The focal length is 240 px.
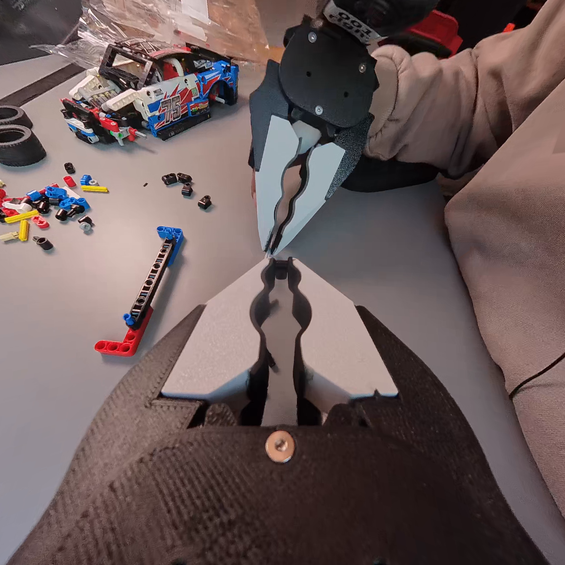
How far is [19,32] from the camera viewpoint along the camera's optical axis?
1.217 ft

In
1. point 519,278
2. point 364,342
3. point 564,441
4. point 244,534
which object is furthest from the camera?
point 519,278

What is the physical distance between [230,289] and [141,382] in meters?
0.049

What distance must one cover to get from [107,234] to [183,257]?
0.074 meters

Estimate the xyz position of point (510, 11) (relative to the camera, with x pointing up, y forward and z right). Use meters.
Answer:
(0.814, 0.721, 0.684)

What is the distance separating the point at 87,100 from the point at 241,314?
37.4cm

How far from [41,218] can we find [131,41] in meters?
0.267

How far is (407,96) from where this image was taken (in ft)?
0.839

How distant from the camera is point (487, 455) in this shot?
0.160 m

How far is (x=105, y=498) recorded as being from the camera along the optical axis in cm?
4.3

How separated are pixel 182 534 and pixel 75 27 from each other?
2.388 ft

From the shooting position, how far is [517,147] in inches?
8.53

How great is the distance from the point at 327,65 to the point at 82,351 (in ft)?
0.857

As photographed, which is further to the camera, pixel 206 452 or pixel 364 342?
pixel 364 342

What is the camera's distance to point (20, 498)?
12.0 centimetres

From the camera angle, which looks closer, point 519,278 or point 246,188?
point 519,278

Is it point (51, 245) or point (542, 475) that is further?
point (51, 245)

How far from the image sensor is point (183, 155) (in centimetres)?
30.4

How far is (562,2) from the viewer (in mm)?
210

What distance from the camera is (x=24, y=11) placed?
36.6cm

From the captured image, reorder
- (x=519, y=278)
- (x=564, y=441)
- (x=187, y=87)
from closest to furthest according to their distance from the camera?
1. (x=564, y=441)
2. (x=519, y=278)
3. (x=187, y=87)

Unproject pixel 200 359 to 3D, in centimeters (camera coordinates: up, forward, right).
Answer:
(-2.3, 7.3, -2.5)

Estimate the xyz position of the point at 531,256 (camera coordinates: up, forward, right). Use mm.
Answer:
(21, 185, 192)
